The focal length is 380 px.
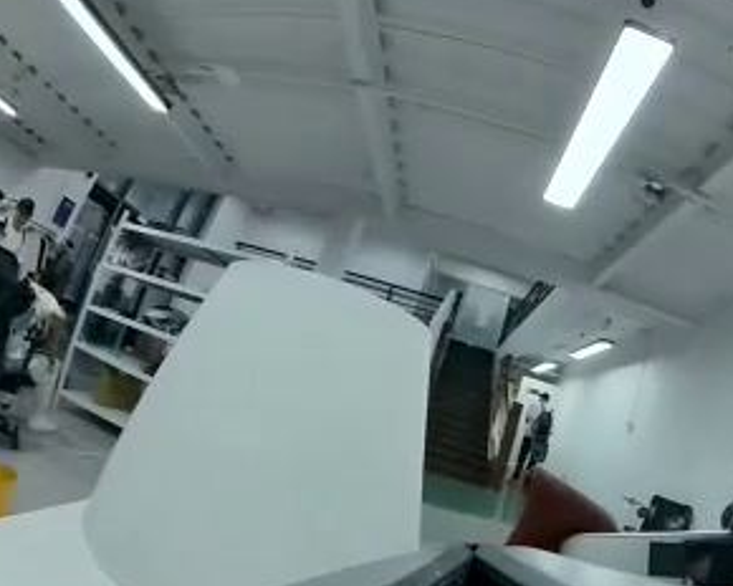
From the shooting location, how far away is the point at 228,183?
4.223 m

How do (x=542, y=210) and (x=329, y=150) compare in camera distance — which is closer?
(x=542, y=210)

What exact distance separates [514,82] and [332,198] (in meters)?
2.273

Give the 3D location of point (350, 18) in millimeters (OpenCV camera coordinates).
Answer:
(-139, -1372, 1798)

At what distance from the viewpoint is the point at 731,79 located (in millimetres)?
1197

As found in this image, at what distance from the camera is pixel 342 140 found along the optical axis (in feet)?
10.480

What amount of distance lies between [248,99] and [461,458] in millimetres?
4673

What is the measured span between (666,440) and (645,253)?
1.844 metres

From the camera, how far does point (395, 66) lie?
224.3 cm

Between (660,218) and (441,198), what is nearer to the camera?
(660,218)

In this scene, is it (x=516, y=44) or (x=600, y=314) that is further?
(x=600, y=314)

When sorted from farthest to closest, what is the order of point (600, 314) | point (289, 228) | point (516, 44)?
1. point (289, 228)
2. point (600, 314)
3. point (516, 44)

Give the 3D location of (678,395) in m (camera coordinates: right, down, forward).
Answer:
(2.964, 0.908, 2.769)

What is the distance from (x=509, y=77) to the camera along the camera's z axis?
76.72 inches

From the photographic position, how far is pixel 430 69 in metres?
2.152

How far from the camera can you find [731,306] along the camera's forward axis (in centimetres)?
241.8

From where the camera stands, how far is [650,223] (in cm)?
221.2

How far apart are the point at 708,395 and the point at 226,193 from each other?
17.338ft

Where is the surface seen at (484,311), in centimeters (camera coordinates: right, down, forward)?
(174.1, 25.8, 552.3)

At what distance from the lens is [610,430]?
12.417 feet

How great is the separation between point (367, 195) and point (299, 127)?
95.0 centimetres

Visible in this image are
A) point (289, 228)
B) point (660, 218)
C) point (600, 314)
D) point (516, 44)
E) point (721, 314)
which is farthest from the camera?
point (289, 228)

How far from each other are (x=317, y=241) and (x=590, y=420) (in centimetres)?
464.1
